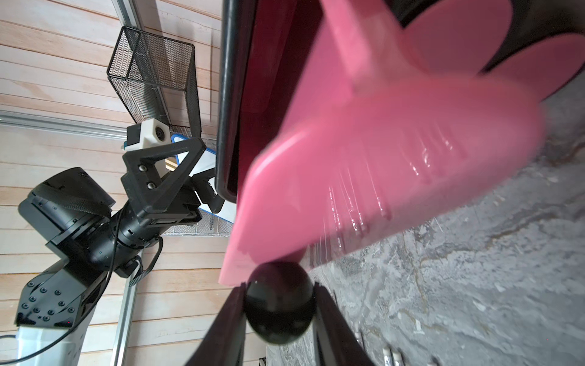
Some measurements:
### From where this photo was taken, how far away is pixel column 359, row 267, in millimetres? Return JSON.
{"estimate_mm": 272}

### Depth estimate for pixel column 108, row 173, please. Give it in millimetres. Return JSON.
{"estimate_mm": 721}

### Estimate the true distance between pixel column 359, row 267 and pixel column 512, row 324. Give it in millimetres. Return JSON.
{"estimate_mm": 149}

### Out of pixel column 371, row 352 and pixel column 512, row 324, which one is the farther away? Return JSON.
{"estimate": "pixel column 371, row 352"}

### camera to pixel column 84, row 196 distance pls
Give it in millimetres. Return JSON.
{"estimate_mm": 244}

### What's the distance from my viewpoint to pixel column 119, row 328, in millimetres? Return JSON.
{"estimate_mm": 604}

